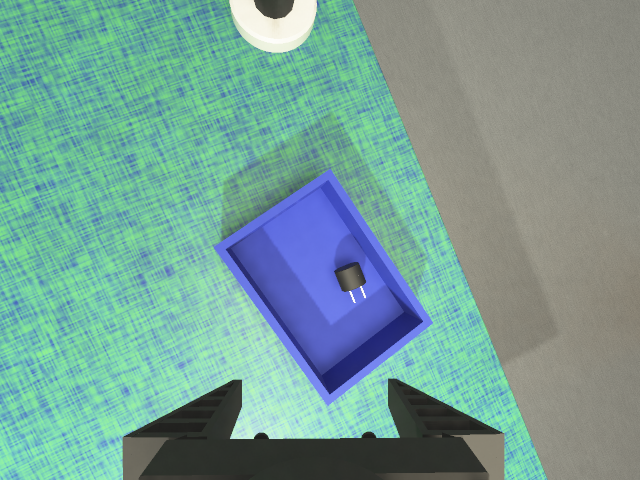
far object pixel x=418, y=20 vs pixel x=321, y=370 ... pixel x=418, y=20
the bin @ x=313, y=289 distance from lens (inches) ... 14.4
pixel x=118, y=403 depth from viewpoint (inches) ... 13.3
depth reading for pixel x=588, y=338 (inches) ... 46.0
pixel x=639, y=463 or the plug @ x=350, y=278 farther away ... pixel x=639, y=463
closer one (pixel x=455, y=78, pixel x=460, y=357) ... pixel x=460, y=357
